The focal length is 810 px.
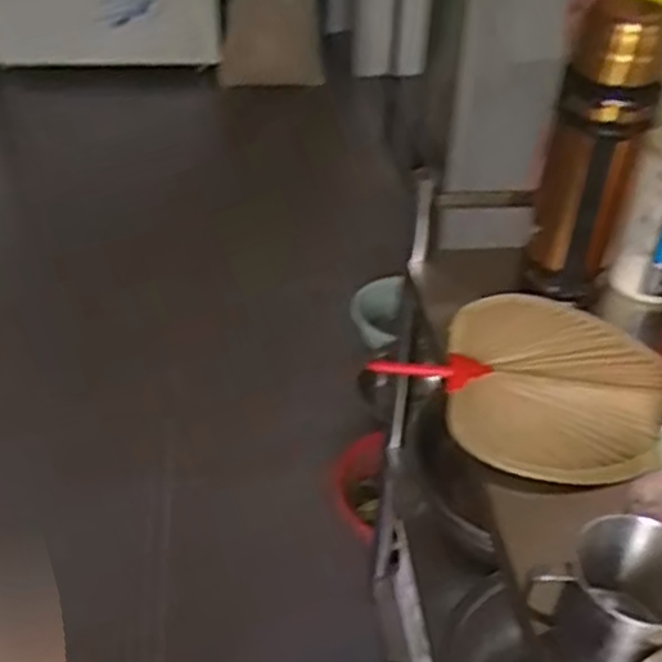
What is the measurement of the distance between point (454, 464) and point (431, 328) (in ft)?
0.695

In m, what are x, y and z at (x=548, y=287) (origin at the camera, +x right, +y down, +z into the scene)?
(0.280, -0.056, 1.047)

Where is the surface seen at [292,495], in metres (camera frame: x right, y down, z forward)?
(-0.081, 0.350, 1.704)

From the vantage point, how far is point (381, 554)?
153.4cm

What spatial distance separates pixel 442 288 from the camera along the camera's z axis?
1.198 m

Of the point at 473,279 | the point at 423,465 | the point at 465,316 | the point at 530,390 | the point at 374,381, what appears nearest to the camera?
the point at 530,390

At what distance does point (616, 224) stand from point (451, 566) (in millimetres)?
550

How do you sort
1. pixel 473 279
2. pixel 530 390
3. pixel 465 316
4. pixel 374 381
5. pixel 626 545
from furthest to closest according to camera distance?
pixel 374 381
pixel 473 279
pixel 465 316
pixel 530 390
pixel 626 545

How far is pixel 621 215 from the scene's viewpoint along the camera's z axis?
103.0 centimetres

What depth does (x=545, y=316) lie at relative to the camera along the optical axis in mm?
1009

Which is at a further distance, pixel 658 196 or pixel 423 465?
pixel 423 465

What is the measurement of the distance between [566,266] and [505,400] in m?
0.221

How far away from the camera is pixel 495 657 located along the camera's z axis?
1044 millimetres

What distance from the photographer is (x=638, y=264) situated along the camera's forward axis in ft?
3.469

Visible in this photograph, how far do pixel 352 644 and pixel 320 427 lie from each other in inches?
29.17

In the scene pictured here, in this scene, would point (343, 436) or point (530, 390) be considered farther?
point (343, 436)

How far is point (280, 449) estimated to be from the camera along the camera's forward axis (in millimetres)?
2216

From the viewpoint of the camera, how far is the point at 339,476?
1.724m

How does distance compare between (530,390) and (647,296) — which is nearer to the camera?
(530,390)

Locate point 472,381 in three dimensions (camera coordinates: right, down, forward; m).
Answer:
(0.160, 0.057, 0.915)

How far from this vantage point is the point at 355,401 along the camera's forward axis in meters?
2.130

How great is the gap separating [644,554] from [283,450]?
1.619 m

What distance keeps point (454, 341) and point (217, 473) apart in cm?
134.7
